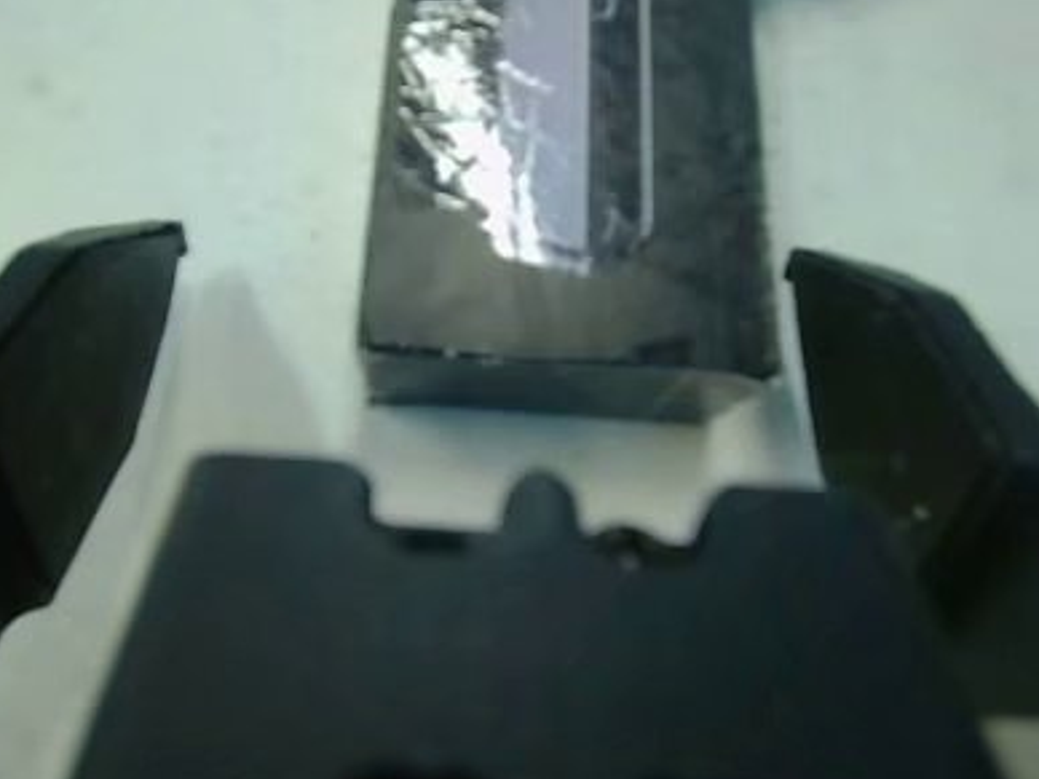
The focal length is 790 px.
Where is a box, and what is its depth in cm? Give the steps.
Position in the image: (569, 252)
Edges: (389, 67), (753, 89)
Size in pixels = sqrt((753 - 389)**2 + (89 - 67)**2) = 365 px
Physical size ~ 5.8 cm
Depth = focal length * physical size / size in pixels = 790 * 5.8 / 365 = 12.6 cm
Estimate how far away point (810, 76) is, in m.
0.165
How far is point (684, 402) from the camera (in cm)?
12.4
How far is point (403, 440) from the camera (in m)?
0.133
